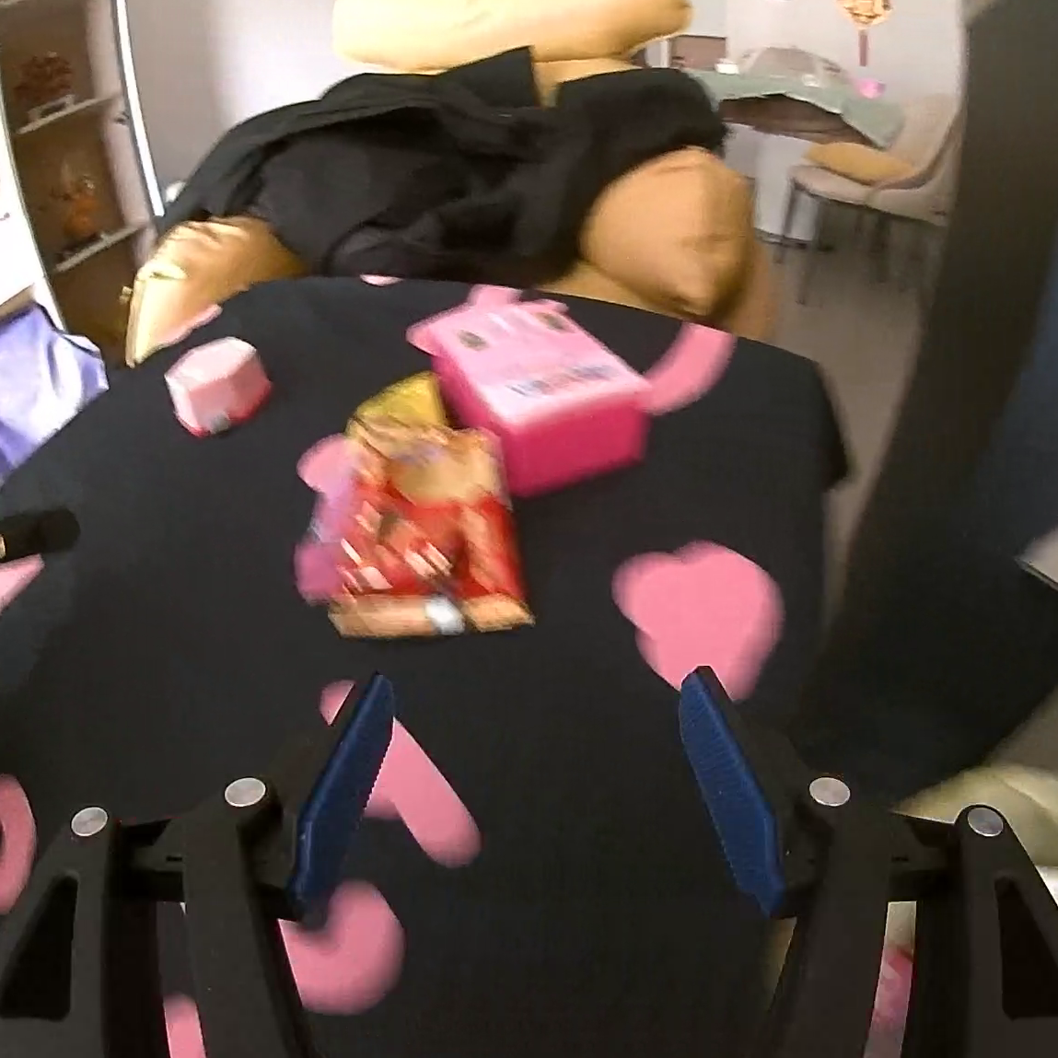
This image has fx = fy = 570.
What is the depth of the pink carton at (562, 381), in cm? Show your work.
Actual size ≈ 8.7 cm
Endpoints: (457, 415), (625, 361)
Size in the image = √((625 − 457)² + (415 − 361)²) = 176 px
Depth = focal length × actual size ÷ size in the image = 570 × 8.7 ÷ 176 = 28.2 cm
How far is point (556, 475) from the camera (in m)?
0.268
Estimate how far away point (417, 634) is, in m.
0.215
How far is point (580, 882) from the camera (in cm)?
15.1
